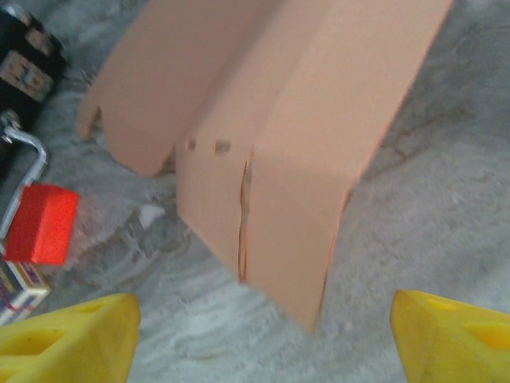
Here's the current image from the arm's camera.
Relative to the red block near [41, 227], is the camera's pointing error a rightward one?
Answer:
Yes.
If the box near [24, 287] gets towed away from the middle of the image, which side goes first, left or right?
Answer:
Left.
